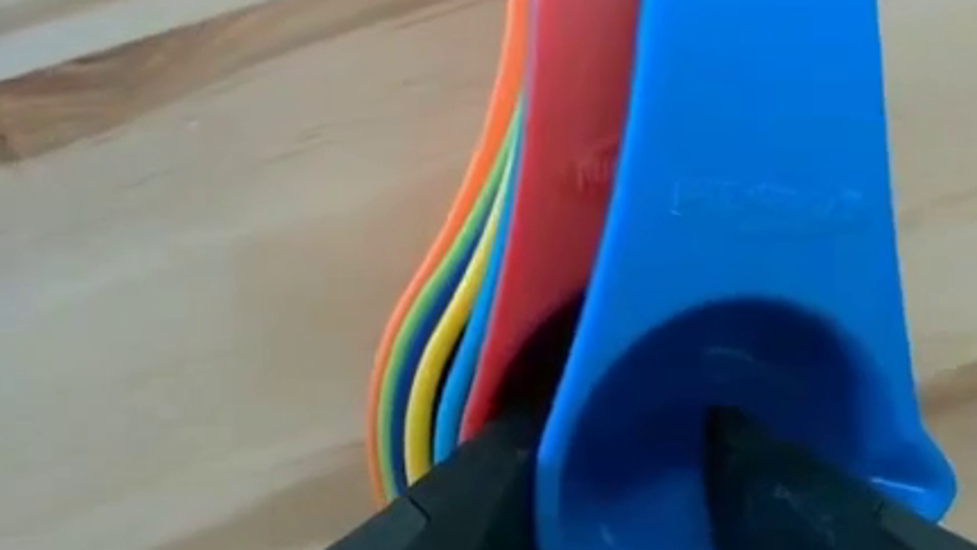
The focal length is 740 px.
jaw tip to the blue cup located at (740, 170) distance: 42 mm
